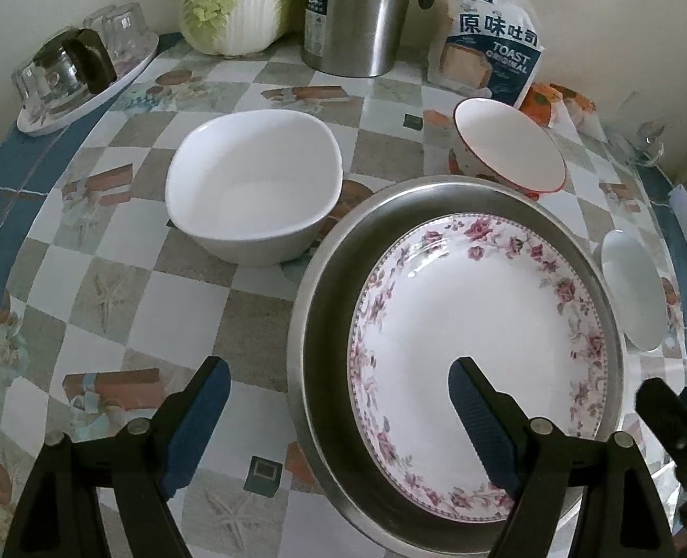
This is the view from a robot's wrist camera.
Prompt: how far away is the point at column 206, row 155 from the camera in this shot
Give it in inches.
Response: 8.2 in

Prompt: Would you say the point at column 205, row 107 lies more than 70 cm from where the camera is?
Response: no

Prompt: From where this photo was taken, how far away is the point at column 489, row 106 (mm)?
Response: 249 mm

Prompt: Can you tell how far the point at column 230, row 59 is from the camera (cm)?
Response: 33.9 cm

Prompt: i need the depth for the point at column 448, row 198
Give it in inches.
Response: 7.5 in

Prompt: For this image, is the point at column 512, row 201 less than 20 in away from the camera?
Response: yes

